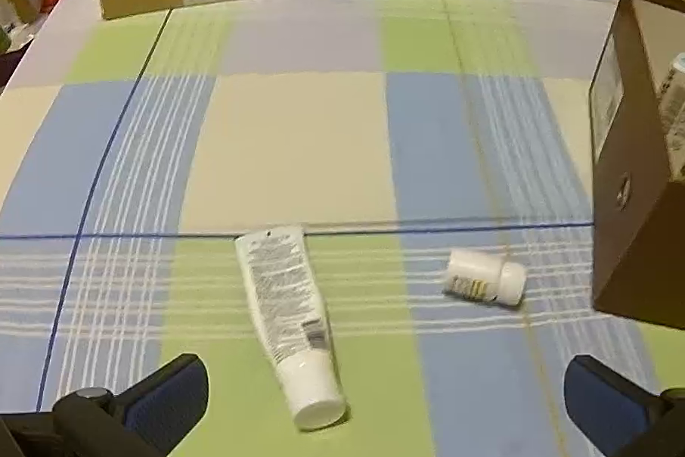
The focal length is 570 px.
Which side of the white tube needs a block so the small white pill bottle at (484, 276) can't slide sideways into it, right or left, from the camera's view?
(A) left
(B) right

B

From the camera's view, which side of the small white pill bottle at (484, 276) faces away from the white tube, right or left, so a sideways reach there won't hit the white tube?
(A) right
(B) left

A

